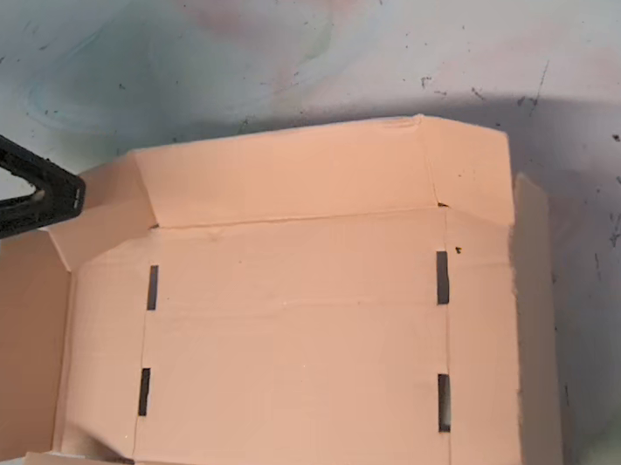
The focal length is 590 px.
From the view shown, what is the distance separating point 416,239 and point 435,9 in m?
0.139

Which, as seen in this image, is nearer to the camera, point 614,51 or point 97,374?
point 614,51

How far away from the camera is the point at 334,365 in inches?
10.02

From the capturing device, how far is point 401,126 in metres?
0.233

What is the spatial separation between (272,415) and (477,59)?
0.188 meters

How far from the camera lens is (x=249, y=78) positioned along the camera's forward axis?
36.3 cm

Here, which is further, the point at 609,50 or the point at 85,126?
the point at 85,126

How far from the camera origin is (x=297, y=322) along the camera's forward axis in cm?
26.8

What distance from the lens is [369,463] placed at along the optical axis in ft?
0.775

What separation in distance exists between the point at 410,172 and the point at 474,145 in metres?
0.034

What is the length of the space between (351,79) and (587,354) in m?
0.184

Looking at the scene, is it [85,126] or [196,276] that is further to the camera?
[85,126]

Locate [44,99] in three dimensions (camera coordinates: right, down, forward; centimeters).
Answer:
(-18.4, -9.0, 45.1)

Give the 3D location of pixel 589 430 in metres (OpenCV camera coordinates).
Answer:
(0.103, 0.068, 0.209)

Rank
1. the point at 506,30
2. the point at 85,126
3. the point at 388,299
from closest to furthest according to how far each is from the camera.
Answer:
the point at 388,299 → the point at 506,30 → the point at 85,126

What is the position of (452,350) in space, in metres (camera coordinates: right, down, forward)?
(0.058, 0.043, 0.231)

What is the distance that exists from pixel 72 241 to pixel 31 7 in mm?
292

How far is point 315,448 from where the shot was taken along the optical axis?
0.249 metres

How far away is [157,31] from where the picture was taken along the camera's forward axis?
16.70 inches

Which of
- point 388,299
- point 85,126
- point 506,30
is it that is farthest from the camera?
point 85,126

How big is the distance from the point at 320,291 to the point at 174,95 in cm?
18.5

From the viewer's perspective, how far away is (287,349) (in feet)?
0.877

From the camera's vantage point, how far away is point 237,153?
0.272 m
